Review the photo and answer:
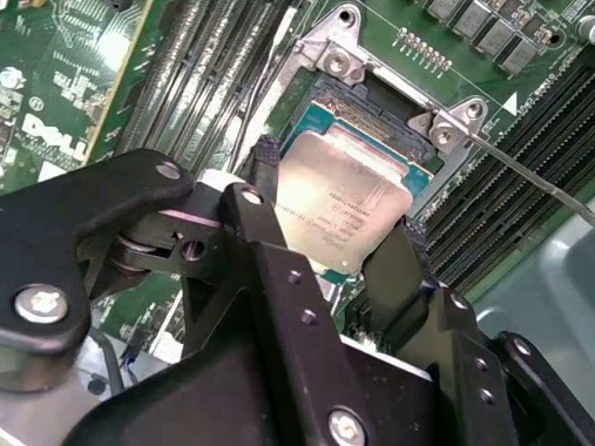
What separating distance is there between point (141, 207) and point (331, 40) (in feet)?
0.32

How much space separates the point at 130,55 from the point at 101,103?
0.05 m

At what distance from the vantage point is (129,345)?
236mm

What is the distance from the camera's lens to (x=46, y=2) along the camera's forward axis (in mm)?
159

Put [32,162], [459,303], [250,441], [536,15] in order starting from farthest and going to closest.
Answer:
[32,162] > [536,15] > [459,303] > [250,441]

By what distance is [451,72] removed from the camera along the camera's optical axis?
0.529 feet

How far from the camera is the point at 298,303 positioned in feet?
0.26

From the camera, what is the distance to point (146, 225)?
0.10m

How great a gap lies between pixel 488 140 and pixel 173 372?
149mm

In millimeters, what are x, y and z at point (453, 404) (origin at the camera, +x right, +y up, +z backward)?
(27, -32, -80)

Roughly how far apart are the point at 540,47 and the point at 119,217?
0.475 ft

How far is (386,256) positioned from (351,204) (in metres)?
0.02

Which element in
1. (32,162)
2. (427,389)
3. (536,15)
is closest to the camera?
(427,389)

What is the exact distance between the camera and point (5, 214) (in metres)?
0.07

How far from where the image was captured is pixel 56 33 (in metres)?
0.16

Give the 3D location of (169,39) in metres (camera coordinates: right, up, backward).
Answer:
(-0.043, 0.062, -0.159)

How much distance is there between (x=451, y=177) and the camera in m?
0.18

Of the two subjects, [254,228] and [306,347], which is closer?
[306,347]

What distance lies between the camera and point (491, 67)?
160mm

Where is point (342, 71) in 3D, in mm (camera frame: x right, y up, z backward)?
(15, 51, -158)

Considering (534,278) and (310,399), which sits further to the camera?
(534,278)

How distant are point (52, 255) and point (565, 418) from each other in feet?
0.33

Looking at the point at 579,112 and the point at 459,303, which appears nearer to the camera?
the point at 459,303
